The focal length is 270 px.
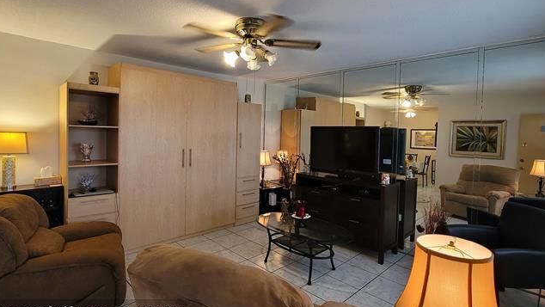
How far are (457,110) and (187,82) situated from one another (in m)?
3.44

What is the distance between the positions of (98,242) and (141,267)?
1.68m

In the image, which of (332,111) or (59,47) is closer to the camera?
(59,47)

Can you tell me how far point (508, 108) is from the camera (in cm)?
289

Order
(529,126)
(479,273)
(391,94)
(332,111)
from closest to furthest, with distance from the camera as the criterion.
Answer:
(479,273) → (529,126) → (391,94) → (332,111)

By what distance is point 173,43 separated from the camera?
2.97m

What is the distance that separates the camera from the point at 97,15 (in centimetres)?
229

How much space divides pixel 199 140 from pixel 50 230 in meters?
1.97

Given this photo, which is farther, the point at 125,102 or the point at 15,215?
the point at 125,102

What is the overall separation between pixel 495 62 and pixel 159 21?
3498 mm

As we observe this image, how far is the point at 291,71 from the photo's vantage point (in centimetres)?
438

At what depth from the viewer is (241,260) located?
3.19 meters

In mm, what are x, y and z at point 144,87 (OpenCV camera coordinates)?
(-1617, -842, 3309)

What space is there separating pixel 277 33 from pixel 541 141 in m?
2.86

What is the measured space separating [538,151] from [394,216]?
1.57 m

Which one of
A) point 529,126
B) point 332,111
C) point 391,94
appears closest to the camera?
point 529,126

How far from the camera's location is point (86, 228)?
8.48ft

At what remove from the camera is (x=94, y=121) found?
316 cm

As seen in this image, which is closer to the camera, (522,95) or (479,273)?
(479,273)

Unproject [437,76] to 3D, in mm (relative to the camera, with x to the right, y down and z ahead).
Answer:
(2050, -963, 3352)

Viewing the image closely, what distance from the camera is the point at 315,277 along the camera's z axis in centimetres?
292

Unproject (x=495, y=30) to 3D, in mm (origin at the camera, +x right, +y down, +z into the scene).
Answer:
(2068, -1148, 2484)

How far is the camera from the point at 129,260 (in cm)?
312
